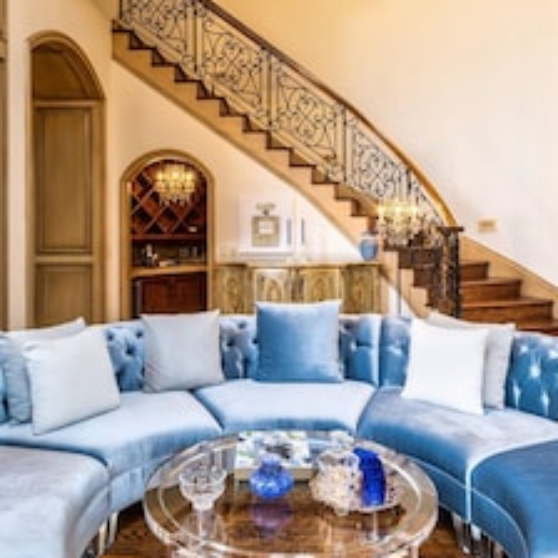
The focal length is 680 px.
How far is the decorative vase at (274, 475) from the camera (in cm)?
254.1
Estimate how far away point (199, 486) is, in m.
2.580
